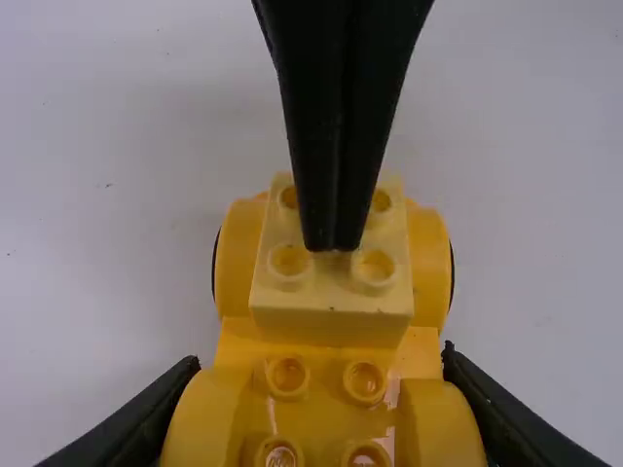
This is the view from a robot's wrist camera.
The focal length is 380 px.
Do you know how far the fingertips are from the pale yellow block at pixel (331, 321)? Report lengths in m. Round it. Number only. 0.03
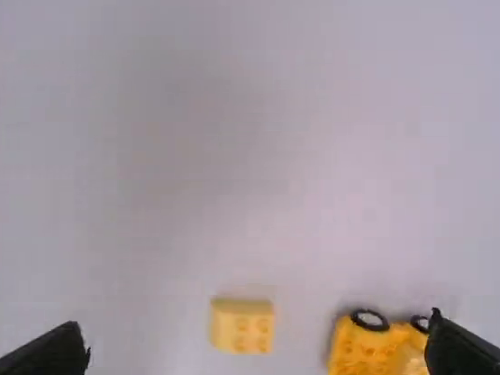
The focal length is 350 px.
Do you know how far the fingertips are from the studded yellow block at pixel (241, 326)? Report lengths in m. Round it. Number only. 0.17
